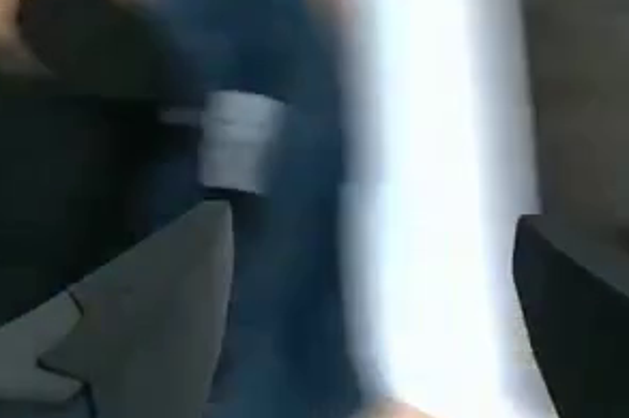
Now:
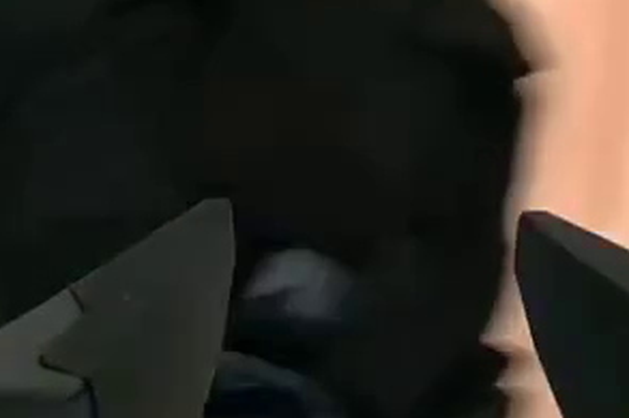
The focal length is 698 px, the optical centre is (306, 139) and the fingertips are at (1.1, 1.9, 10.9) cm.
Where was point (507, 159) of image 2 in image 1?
[143, 199]
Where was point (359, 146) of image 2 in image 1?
[10, 206]
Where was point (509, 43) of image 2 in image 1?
[157, 80]
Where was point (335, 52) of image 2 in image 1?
out of view
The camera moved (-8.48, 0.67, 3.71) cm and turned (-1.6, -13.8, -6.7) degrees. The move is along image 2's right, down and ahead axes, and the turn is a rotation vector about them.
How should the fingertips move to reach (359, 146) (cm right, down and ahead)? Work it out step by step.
Match in image 1: (10, 206)
Lens distortion: small
Corrected for the turn = (10, 206) rotated by (1.6, 13.8, 6.7) degrees = (189, 159)
Disparity in x = 189 - 359 = -170 px
Pixels from centre = 189 - 306 = -117 px
Depth = (focal length * move right - pixels from centre * move ahead) / disparity = (698 * (-8.48) - (-117) * 3.71) / (-170) = (-5919.04 - (-434.07)) / (-170) = -5484.97 / (-170) = 32.3 cm
Right of the camera = (x - centre x) * depth / focal length = (359 - 306) * 32.3 / 698 = 2.5 cm
Down from the camera = (y - centre y) * depth / focal length = (146 - 139) * 32.3 / 698 = 0.3 cm
Offset = (right, down, depth) - fingertips = (2.5, 0.3, 32.3) - (1.1, 1.9, 10.9) = (1.4, -1.6, 21.4) cm
Between the fingers? no
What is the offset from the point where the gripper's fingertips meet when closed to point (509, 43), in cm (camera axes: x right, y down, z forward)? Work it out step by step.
Match in image 1: (157, 80)
Lens distortion: small
Corrected for the turn = (157, 80) rotated by (1.6, 13.8, 6.7) degrees = (336, 55)
Disparity in x = 336 - 509 = -173 px
Pixels from centre = 336 - 306 = 30 px
Depth = (focal length * move right - pixels from centre * move ahead) / disparity = (698 * (-8.48) - 30 * 3.71) / (-173) = (-5919.04 - 111.3) / (-173) = -6030.34 / (-173) = 34.9 cm
Right of the camera = (x - centre x) * depth / focal length = (509 - 306) * 34.9 / 698 = 10.2 cm
Down from the camera = (y - centre y) * depth / focal length = (43 - 139) * 34.9 / 698 = -4.8 cm
Offset = (right, down, depth) - fingertips = (10.2, -4.8, 34.9) - (1.1, 1.9, 10.9) = (9.1, -6.7, 24.0) cm
Between the fingers? no
